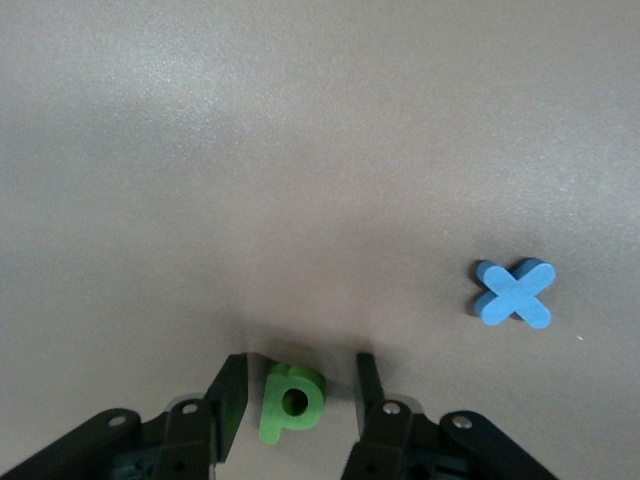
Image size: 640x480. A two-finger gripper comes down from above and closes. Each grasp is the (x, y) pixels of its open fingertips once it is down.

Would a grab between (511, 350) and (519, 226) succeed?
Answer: Yes

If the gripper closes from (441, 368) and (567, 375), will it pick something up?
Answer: No

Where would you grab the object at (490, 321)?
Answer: [[446, 288], [577, 291]]

